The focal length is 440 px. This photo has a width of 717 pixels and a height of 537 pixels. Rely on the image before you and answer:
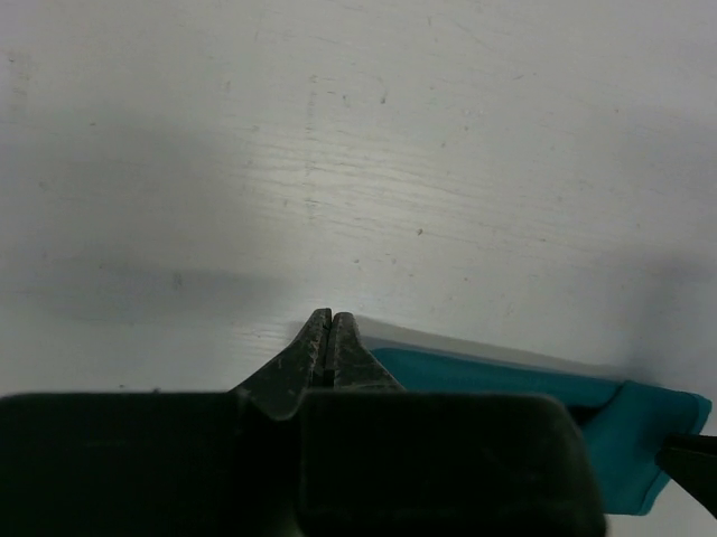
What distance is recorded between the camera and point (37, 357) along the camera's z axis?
0.585ft

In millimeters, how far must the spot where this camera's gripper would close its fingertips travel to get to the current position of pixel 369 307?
66

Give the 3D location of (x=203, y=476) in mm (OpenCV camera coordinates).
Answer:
(-11, 15, 33)

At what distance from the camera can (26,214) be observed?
0.168 meters

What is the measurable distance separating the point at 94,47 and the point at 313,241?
0.368 feet

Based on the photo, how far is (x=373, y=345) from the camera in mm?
219

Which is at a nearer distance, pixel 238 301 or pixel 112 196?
pixel 112 196

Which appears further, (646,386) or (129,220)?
(646,386)

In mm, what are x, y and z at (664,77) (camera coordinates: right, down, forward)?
(170, -106, 235)

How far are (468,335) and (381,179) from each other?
0.095 meters

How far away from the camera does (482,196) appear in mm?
220

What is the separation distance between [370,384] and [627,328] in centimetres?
24.3

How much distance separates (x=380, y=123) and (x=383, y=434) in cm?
18.4

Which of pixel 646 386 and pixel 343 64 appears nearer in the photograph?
pixel 343 64

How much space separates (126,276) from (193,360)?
46 millimetres

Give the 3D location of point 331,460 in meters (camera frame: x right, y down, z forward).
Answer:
(-0.001, 0.014, 0.033)

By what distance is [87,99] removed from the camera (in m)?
0.166

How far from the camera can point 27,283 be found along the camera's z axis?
0.566ft

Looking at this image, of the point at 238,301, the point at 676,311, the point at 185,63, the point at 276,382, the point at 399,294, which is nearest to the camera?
the point at 276,382

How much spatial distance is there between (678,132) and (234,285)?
0.256 meters

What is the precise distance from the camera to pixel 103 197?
0.174m

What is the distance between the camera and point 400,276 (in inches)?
8.50

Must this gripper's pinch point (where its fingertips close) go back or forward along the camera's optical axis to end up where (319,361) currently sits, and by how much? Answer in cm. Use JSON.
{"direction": "back", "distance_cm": 5.1}

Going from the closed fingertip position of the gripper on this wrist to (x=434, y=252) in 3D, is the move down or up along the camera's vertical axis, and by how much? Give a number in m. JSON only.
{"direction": "up", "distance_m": 0.027}

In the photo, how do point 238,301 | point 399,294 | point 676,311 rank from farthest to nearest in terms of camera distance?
1. point 676,311
2. point 399,294
3. point 238,301

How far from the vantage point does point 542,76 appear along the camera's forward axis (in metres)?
0.216

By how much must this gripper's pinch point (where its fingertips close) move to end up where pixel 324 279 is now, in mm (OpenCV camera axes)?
(-7, -14, 56)
